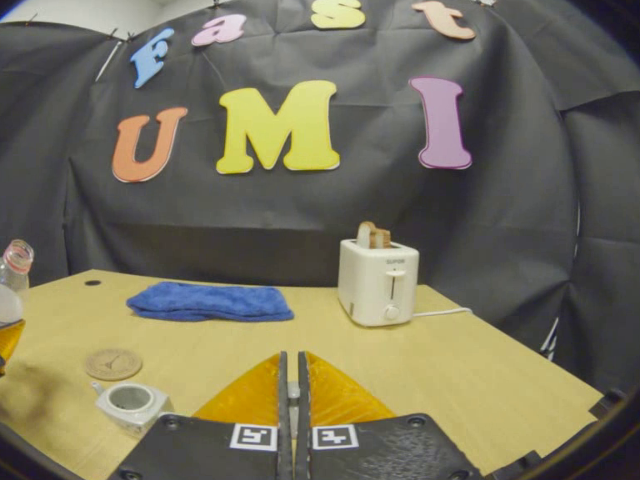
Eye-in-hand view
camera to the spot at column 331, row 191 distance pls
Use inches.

27 inches

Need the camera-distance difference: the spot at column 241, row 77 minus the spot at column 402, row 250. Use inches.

8 inches

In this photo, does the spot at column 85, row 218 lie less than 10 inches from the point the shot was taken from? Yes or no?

no

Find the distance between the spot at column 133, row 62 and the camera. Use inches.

29 inches

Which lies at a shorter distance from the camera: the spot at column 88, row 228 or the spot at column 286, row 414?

the spot at column 286, row 414

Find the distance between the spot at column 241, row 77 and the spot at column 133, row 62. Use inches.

27 inches

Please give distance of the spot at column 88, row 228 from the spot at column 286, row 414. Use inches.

42 inches

